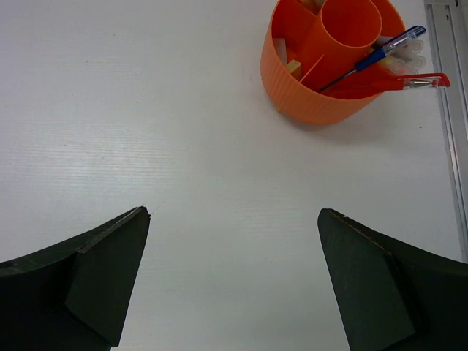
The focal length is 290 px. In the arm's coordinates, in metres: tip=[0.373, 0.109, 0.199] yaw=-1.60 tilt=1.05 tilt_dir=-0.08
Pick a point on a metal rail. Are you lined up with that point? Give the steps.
Metal rail: pixel (446, 110)
Going straight down, the gripper lands at: (219, 223)
Offset right in the picture ≈ 0.324 m
Offset up in the picture ≈ 0.160 m
Picture right, in the arm's axes = (cos(yaw), sin(yaw)) = (cos(-1.60), sin(-1.60)) = (-0.029, -1.000)
Picture up, in the arm's axes = (-sin(yaw), cos(yaw)) = (1.000, -0.029)
Move = offset right * picture right + offset up * picture up = 0.324 * (-0.029, -1.000) + 0.160 * (1.000, -0.029) = (0.151, -0.329) m
Target = tip + move = (0.373, 0.109) + (0.151, -0.329) = (0.524, -0.220) m
Length of the move = sqrt(0.151^2 + (-0.329)^2) = 0.362 m
Lined up (within 0.02 m)? 0.362 >= 0.02, so no
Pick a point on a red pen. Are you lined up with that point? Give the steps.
Red pen: pixel (409, 82)
Going straight down, the gripper lands at: (219, 223)
Offset right in the picture ≈ 0.173 m
Offset up in the picture ≈ 0.126 m
Picture right, in the arm's axes = (cos(yaw), sin(yaw)) = (cos(-1.60), sin(-1.60)) = (-0.029, -1.000)
Picture up, in the arm's axes = (-sin(yaw), cos(yaw)) = (1.000, -0.029)
Move = offset right * picture right + offset up * picture up = 0.173 * (-0.029, -1.000) + 0.126 * (1.000, -0.029) = (0.121, -0.177) m
Target = tip + move = (0.373, 0.109) + (0.121, -0.177) = (0.494, -0.068) m
Length of the move = sqrt(0.121^2 + (-0.177)^2) = 0.214 m
Lined up (within 0.02 m)? 0.214 >= 0.02, so no
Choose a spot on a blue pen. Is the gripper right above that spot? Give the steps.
Blue pen: pixel (376, 55)
Going straight down, the gripper lands at: (219, 223)
Offset right in the picture ≈ 0.149 m
Offset up in the picture ≈ 0.160 m
Picture right, in the arm's axes = (cos(yaw), sin(yaw)) = (cos(-1.60), sin(-1.60)) = (-0.029, -1.000)
Picture up, in the arm's axes = (-sin(yaw), cos(yaw)) = (1.000, -0.029)
Move = offset right * picture right + offset up * picture up = 0.149 * (-0.029, -1.000) + 0.160 * (1.000, -0.029) = (0.156, -0.154) m
Target = tip + move = (0.373, 0.109) + (0.156, -0.154) = (0.529, -0.045) m
Length of the move = sqrt(0.156^2 + (-0.154)^2) = 0.219 m
Lined up (within 0.02 m)? 0.219 >= 0.02, so no
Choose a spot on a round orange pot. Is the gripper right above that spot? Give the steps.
Round orange pot: pixel (322, 66)
Going straight down, the gripper lands at: (219, 223)
Offset right in the picture ≈ 0.104 m
Offset up in the picture ≈ 0.161 m
Picture right, in the arm's axes = (cos(yaw), sin(yaw)) = (cos(-1.60), sin(-1.60)) = (-0.029, -1.000)
Picture up, in the arm's axes = (-sin(yaw), cos(yaw)) = (1.000, -0.029)
Move = offset right * picture right + offset up * picture up = 0.104 * (-0.029, -1.000) + 0.161 * (1.000, -0.029) = (0.158, -0.109) m
Target = tip + move = (0.373, 0.109) + (0.158, -0.109) = (0.531, 0.000) m
Length of the move = sqrt(0.158^2 + (-0.109)^2) = 0.192 m
Lined up (within 0.02 m)? 0.192 >= 0.02, so no
